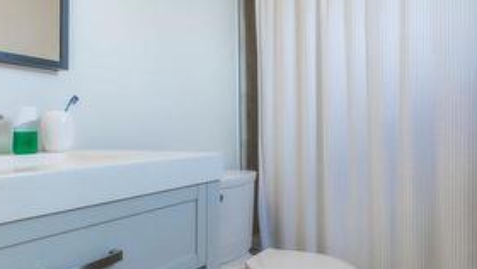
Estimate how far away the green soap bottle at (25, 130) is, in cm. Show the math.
Edge pixels: (25, 106), (25, 154)
Actual span ≈ 13.0 cm
Apparent span = 154 - 106 = 48 px
Focal length ≈ 410 px
Depth = focal length × actual span / apparent span = 410 × 13.0 / 48 = 111.0 cm
